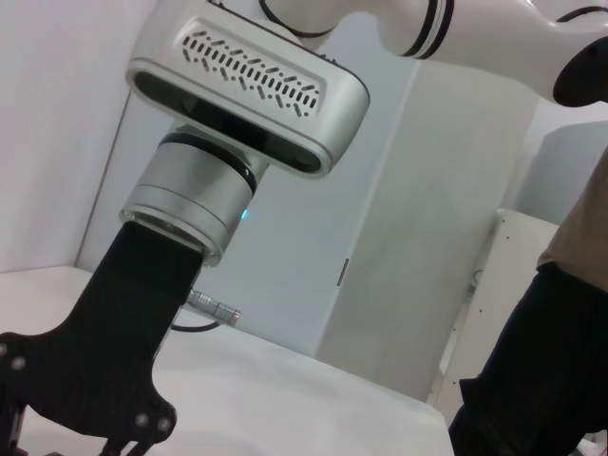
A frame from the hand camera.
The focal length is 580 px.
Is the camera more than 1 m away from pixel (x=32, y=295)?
no
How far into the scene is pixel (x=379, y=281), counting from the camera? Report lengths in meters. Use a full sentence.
The distance between the lens and pixel (x=379, y=281) is 1.8 m.
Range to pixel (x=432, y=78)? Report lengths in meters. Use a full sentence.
Along the camera's viewing axis, pixel (x=432, y=78) is 1.7 m out.
